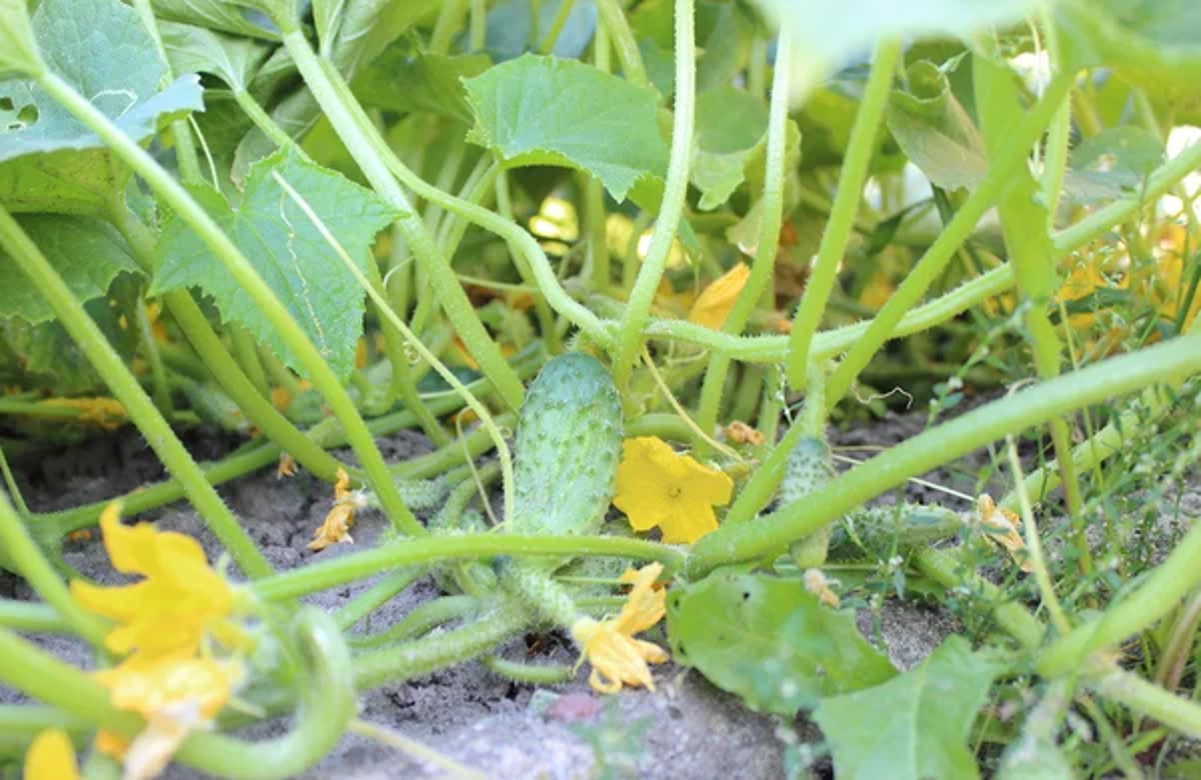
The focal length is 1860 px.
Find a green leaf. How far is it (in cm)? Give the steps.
Pixel: (285, 255)
Endpoints: (163, 235), (365, 269)
Size in the image = √((365 - 163)² + (269 - 235)²) = 205 px
Actual size ≈ 8.7 cm
Distance from the camera = focal length × actual size / size in the image = 1860 × 8.7 / 205 = 78.9 cm
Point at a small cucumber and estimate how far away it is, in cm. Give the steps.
Pixel: (567, 449)
Endpoints: (553, 533), (583, 355)
Size in the image = √((583 - 553)² + (533 - 355)²) = 181 px
Actual size ≈ 7.6 cm
Distance from the camera = focal length × actual size / size in the image = 1860 × 7.6 / 181 = 78.1 cm
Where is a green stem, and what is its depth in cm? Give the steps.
Pixel: (247, 285)
Endpoints: (47, 73), (419, 525)
Size in the image = √((419 - 47)² + (525 - 73)²) = 585 px
Actual size ≈ 21.7 cm
Distance from the camera = focal length × actual size / size in the image = 1860 × 21.7 / 585 = 69.0 cm
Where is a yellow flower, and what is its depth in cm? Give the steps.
Pixel: (161, 591)
Endpoints: (101, 529), (205, 635)
Size in the image = √((205 - 101)² + (635 - 529)²) = 148 px
Actual size ≈ 4.9 cm
Distance from the camera = focal length × actual size / size in the image = 1860 × 4.9 / 148 = 61.6 cm
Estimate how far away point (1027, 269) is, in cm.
70.1
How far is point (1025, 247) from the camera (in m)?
0.698
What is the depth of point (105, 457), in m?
1.040
